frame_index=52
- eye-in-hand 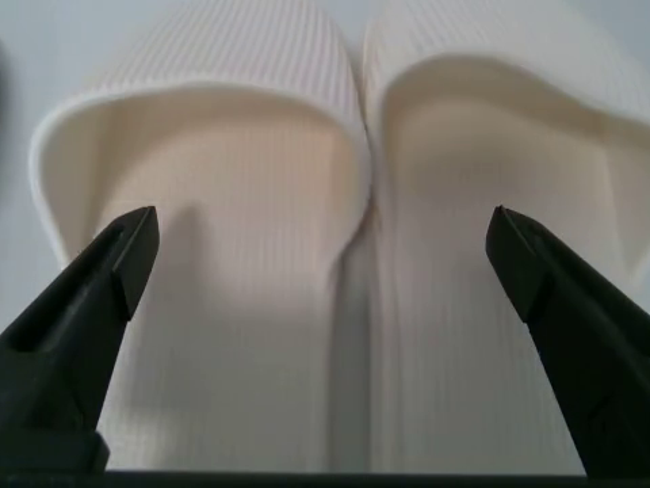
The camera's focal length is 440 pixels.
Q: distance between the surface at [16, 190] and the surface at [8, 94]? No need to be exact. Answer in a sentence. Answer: The distance is about 0.05m.
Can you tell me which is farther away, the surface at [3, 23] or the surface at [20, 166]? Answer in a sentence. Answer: The surface at [3, 23] is further away.
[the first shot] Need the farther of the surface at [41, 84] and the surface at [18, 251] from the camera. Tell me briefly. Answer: Looks like the surface at [41, 84].
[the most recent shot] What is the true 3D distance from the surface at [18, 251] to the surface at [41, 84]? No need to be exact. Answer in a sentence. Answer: It's about 0.08m.
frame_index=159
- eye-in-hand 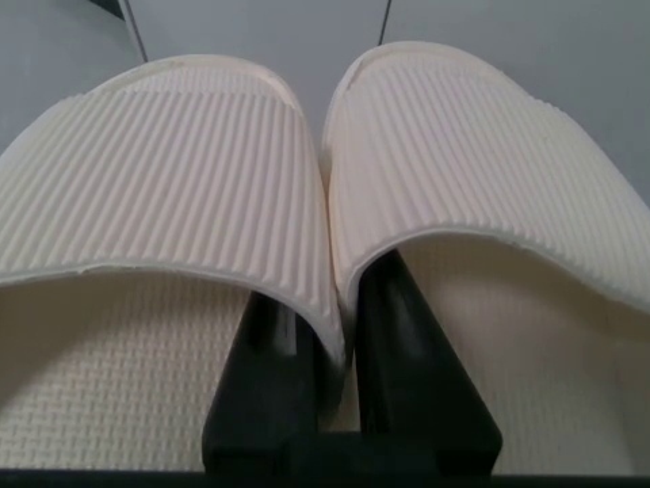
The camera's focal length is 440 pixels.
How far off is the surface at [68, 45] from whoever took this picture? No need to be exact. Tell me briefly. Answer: 0.95m.
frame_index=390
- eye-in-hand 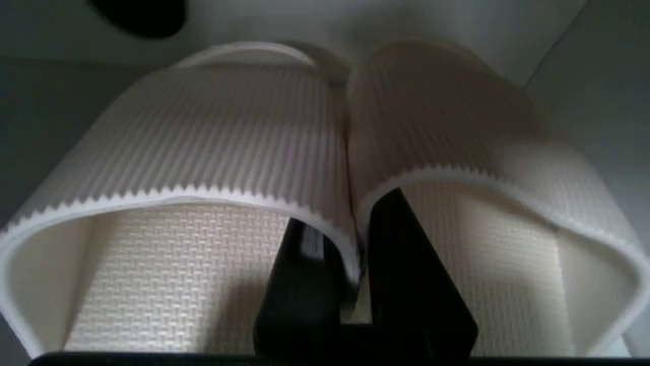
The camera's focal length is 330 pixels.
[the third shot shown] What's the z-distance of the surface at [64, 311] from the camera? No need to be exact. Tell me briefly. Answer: About 0.10m from the camera.
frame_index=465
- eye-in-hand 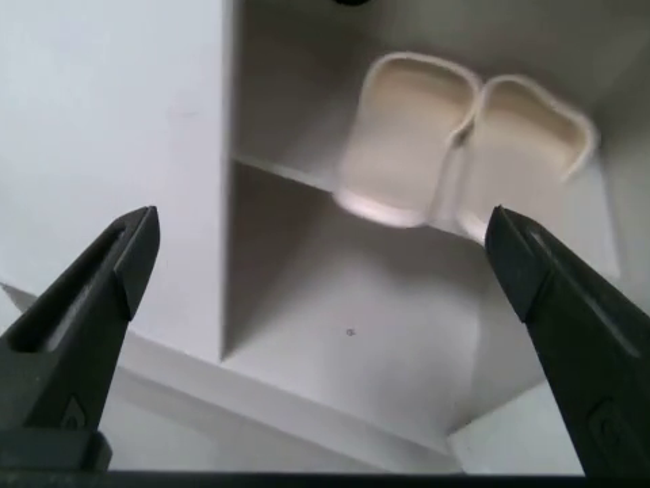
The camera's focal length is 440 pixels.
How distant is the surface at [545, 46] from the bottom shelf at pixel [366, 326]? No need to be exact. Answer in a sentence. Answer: The distance is about 0.33m.
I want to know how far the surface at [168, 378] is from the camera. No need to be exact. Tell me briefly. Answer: Roughly 0.59m from the viewpoint.
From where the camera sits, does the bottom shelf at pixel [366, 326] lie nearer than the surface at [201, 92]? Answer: no
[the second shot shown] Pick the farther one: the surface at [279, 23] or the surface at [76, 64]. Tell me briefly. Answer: The surface at [76, 64].
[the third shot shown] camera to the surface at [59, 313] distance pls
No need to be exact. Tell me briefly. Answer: Roughly 0.10m.
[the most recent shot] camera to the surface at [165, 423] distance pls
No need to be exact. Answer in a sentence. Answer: The depth is 0.57m.
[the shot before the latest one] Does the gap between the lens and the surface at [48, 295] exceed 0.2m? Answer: no
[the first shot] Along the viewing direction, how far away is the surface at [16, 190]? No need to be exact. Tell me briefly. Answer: Somewhere near 0.18m.
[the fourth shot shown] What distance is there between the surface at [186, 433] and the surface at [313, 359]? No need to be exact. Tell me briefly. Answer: Approximately 0.22m.
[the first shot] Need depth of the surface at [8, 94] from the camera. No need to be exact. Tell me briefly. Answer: About 0.19m.
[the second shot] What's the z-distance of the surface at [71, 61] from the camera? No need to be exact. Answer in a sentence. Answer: It's 0.93m away.
